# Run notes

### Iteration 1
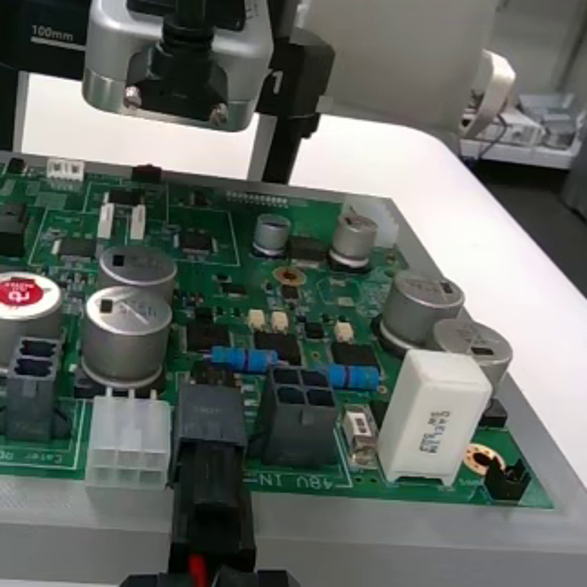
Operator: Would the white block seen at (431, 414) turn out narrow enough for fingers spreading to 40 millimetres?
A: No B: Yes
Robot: B

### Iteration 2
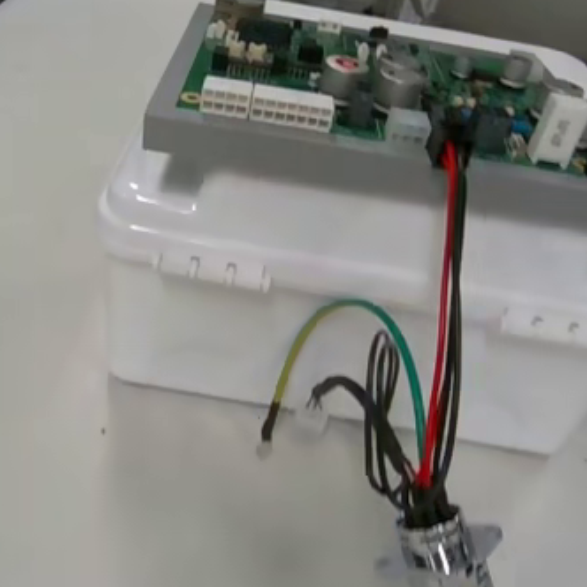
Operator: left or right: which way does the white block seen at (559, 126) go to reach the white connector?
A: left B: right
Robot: A
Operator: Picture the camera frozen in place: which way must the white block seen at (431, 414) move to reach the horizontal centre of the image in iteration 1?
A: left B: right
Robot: A
